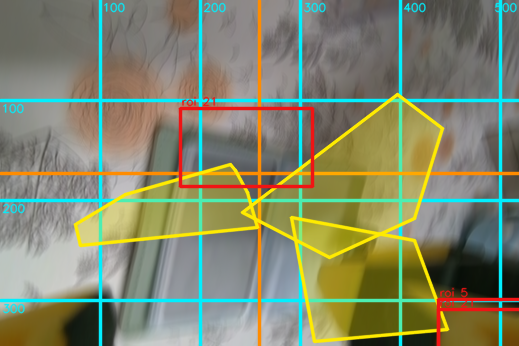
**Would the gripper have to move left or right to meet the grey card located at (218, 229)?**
Left.

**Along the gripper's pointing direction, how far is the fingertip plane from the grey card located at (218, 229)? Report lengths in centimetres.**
8.1 cm.

